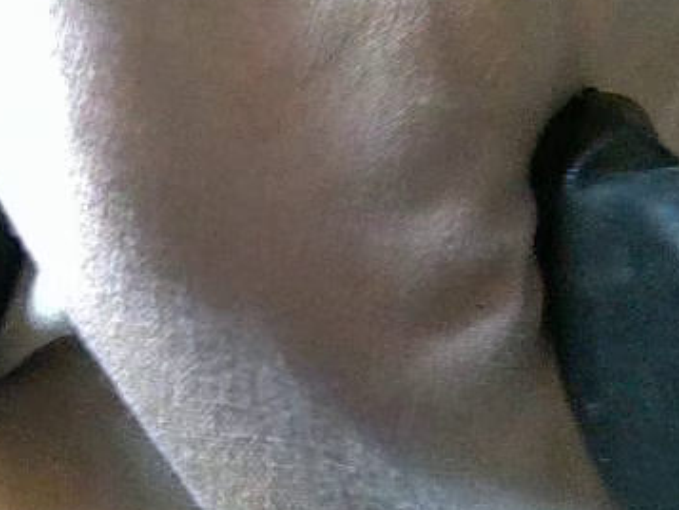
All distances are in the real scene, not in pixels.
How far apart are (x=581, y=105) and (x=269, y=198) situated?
0.037 meters

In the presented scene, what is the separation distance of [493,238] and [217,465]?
0.036 metres

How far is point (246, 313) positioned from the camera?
0.064 meters

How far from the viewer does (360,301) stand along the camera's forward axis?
7.2 centimetres

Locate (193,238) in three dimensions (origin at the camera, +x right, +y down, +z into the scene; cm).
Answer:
(-1.2, -0.1, 6.2)

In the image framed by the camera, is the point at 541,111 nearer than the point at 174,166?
No

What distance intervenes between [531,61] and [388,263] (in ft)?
0.084

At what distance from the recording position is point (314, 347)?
68 millimetres

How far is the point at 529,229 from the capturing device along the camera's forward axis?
0.082 metres

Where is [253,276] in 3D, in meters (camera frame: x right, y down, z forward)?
(-0.007, 0.002, 0.066)

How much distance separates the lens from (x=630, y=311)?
0.237ft

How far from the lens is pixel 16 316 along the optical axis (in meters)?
0.071

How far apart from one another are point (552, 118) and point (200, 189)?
41 mm

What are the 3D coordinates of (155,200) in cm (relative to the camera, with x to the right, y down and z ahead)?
(-1.5, -0.4, 6.0)

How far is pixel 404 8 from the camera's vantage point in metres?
0.069

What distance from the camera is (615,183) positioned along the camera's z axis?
7.4 centimetres

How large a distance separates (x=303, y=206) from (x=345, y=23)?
1.6 cm

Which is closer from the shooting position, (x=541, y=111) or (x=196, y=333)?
(x=196, y=333)

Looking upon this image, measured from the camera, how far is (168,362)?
0.199ft
